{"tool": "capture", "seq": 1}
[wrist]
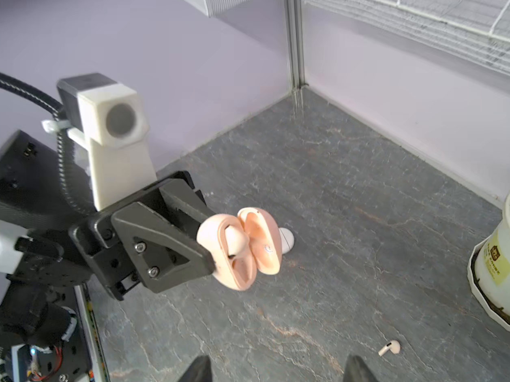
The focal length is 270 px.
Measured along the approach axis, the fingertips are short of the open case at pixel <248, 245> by 9.2 centimeters.
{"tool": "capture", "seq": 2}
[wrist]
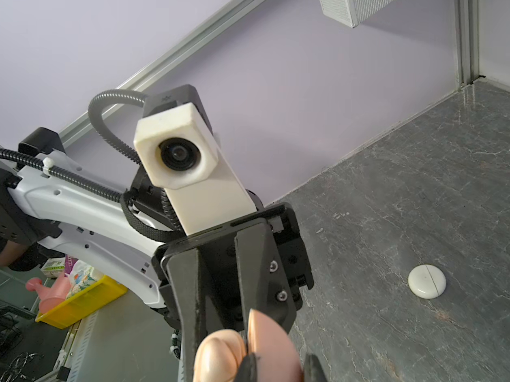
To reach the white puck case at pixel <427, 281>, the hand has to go right.
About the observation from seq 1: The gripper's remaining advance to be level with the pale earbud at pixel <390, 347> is 21.0 centimeters.
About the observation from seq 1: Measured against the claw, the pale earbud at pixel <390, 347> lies right.
